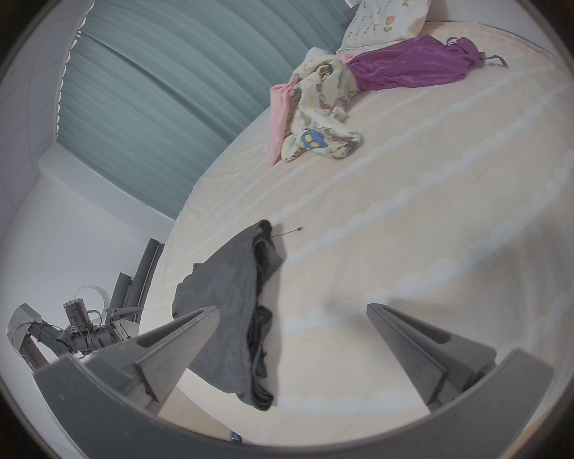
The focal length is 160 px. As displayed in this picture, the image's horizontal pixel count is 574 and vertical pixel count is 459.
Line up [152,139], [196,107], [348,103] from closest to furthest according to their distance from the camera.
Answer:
1. [348,103]
2. [196,107]
3. [152,139]

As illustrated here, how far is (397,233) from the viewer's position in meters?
0.124

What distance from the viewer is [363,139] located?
20.5 cm

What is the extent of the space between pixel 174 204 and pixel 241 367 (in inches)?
102.42

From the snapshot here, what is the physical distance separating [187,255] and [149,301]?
0.578 m

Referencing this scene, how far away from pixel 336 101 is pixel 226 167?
0.640m

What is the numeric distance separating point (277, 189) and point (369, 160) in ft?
0.547

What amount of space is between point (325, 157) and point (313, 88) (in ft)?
0.401

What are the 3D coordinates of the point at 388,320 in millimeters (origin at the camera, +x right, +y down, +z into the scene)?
(50, 45, 65)

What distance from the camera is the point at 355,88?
266 millimetres

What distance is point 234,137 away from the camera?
1.458 m

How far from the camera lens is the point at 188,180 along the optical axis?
1813 millimetres

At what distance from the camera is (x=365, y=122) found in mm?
218

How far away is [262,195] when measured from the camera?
0.321 meters

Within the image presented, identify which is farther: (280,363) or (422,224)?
(280,363)

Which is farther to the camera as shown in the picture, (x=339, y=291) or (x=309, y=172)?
(x=309, y=172)

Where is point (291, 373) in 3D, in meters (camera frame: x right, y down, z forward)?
(0.004, 0.136, 0.122)

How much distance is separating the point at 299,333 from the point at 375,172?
19.2cm

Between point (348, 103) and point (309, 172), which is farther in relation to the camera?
point (348, 103)

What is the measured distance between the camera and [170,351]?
0.048m

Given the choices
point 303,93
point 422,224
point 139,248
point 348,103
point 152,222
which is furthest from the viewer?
point 152,222

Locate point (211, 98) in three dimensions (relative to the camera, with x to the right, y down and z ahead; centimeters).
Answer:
(-68.3, -117.6, 112.8)

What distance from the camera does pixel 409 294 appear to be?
9.7cm
